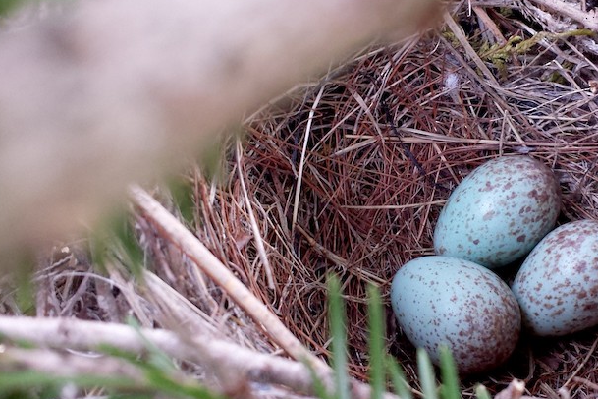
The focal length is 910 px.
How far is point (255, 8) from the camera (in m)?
0.076
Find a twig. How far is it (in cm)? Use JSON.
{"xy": [189, 355], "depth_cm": 13.1}
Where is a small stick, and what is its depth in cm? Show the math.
Pixel: (222, 276)
Opposite edges: (130, 189), (325, 369)
Span in pixels = √((325 - 130)² + (369 - 189)²) = 265 px
Physical span ≈ 4.9 cm
Depth = focal length × physical span / span in pixels = 910 × 4.9 / 265 = 16.8 cm
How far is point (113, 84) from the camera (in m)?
0.074
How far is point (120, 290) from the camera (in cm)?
19.2
